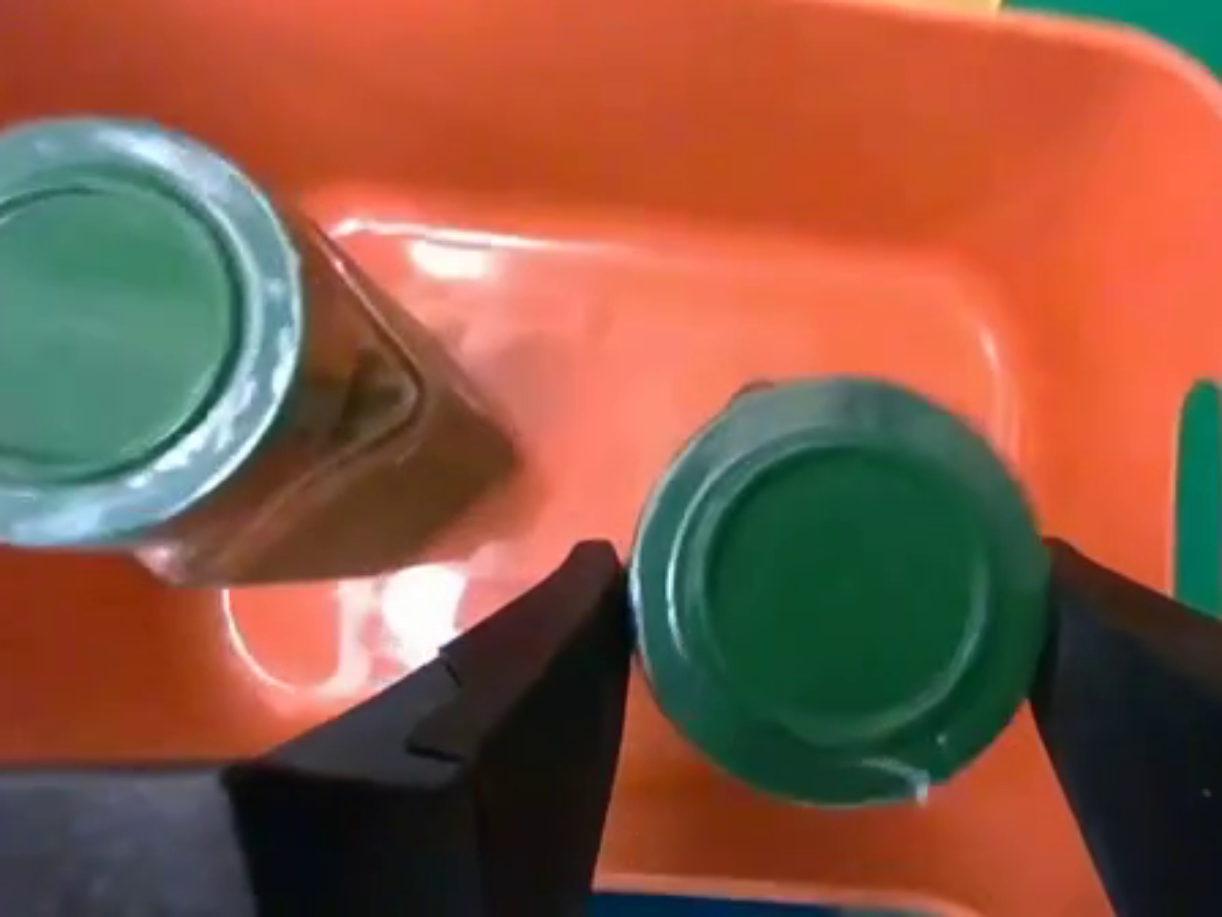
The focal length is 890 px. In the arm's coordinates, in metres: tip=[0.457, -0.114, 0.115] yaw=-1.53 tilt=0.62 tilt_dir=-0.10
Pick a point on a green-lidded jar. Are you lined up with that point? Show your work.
Green-lidded jar: pixel (833, 585)
Where the gripper would land if lowered straight down: (820, 587)
Gap right in the image ≈ -0.003 m
Gap up in the image ≈ -0.002 m
Image right, in the arm's axes = (cos(yaw), sin(yaw)) = (cos(-1.53), sin(-1.53)) = (0.041, -0.999)
Image up, in the arm's axes = (-sin(yaw), cos(yaw)) = (0.999, 0.041)
Move = gap right × image right + gap up × image up = -0.003 × (0.041, -0.999) + (-0.002) × (0.999, 0.041) = (-0.002, 0.003) m
Target = tip + move = (0.457, -0.114) + (-0.002, 0.003) = (0.455, -0.111) m
Length of the move = √((-0.002)² + 0.003²) = 0.004 m
Lined up (within 0.02 m)? 0.004 < 0.02, so yes
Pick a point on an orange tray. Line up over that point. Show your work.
Orange tray: pixel (1168, 236)
Where the gripper would land if lowered straight down: (820, 587)
Gap right in the image ≈ 0.070 m
Gap up in the image ≈ 0.066 m
Image right, in the arm's axes = (cos(yaw), sin(yaw)) = (cos(-1.53), sin(-1.53)) = (0.041, -0.999)
Image up, in the arm's axes = (-sin(yaw), cos(yaw)) = (0.999, 0.041)
Move = gap right × image right + gap up × image up = 0.070 × (0.041, -0.999) + 0.066 × (0.999, 0.041) = (0.069, -0.067) m
Target = tip + move = (0.457, -0.114) + (0.069, -0.067) = (0.526, -0.181) m
Length of the move = √(0.069² + (-0.067)²) = 0.096 m
Already lined up (within 0.02 m)? 0.096 ≥ 0.02, so no
